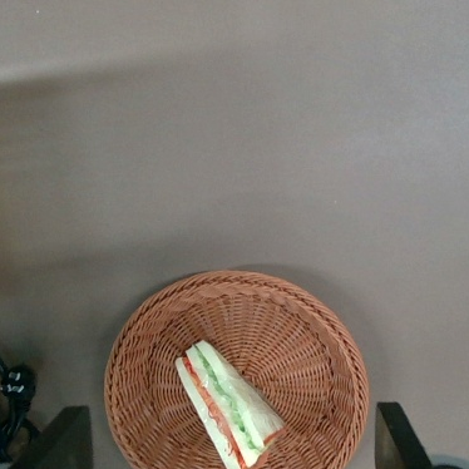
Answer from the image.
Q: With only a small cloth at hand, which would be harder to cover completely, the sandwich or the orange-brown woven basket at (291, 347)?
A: the orange-brown woven basket
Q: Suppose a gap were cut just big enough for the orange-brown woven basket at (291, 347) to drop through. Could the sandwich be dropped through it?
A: yes
